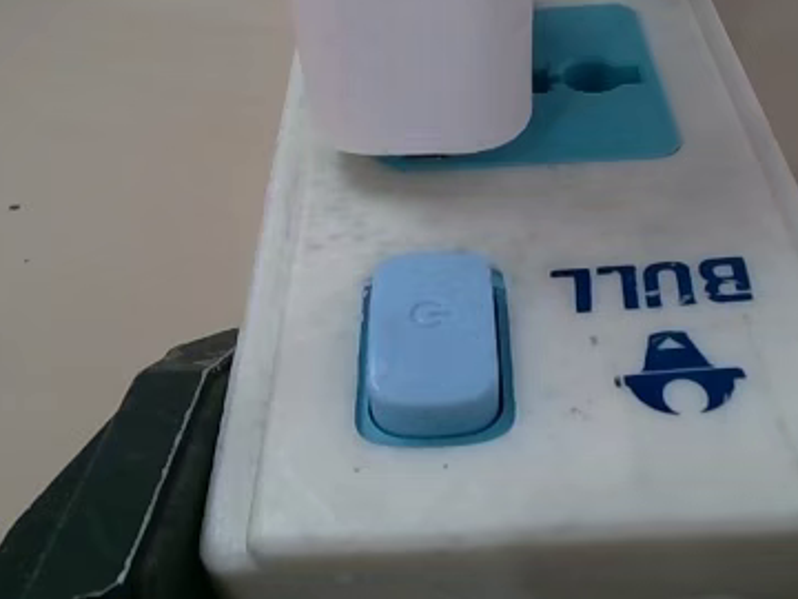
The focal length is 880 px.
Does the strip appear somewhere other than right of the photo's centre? No
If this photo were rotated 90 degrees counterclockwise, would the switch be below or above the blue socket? Below
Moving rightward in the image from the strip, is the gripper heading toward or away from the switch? Away from
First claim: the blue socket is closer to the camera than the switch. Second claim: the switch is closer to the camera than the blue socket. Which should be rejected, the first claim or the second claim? The first claim
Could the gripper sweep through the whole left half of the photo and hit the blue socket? No
